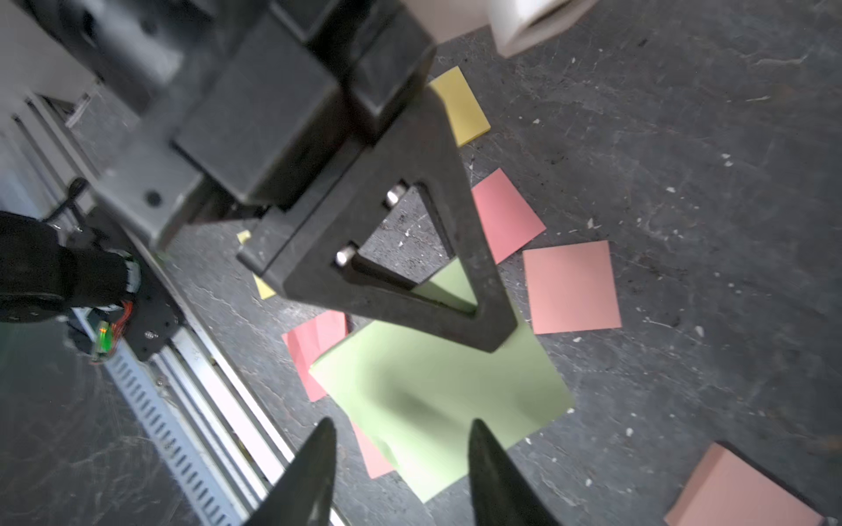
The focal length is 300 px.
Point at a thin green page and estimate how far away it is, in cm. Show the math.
Pixel: (410, 384)
Opposite edges: (364, 433), (530, 328)
Size in pixels = √((530 − 364)² + (433 − 328)²) = 196 px
Physical size ≈ 7.5 cm
Distance from the camera = focal length × physical size ÷ size in pixels = 300 × 7.5 ÷ 196 = 11.5 cm
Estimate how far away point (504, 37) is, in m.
0.094
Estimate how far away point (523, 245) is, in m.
0.299
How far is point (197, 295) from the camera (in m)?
0.355
